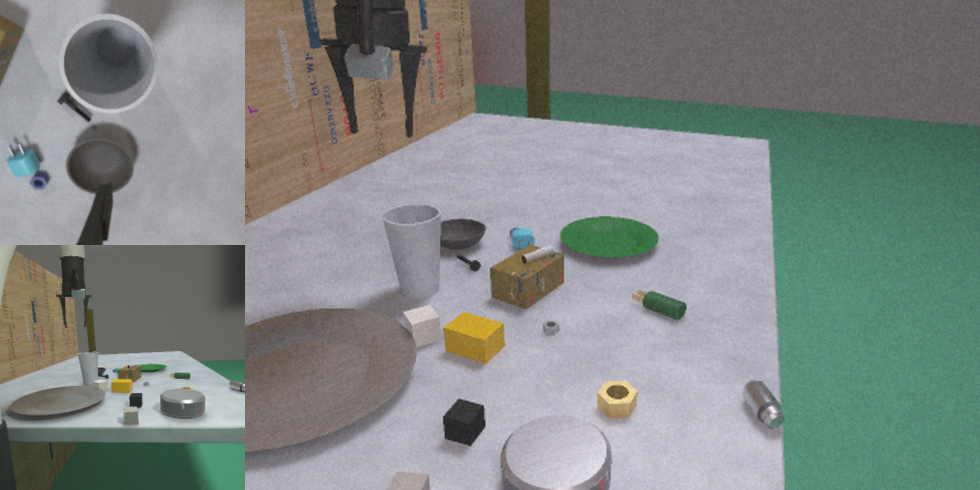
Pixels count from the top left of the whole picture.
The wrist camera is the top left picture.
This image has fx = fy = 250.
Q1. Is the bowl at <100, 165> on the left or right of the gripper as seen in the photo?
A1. left

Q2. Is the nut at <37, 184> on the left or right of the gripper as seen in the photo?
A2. left

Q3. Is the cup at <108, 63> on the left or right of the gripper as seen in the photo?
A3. left

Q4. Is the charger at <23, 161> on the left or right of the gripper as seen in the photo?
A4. left

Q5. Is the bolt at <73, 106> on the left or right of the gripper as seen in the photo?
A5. left

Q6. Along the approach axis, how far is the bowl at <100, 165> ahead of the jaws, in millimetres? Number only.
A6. 180

